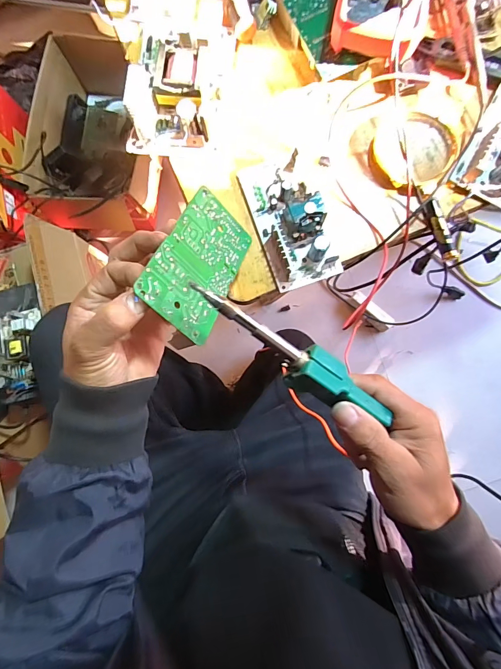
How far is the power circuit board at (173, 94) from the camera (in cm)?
40.1
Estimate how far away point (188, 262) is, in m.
0.307
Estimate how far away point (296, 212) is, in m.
0.364
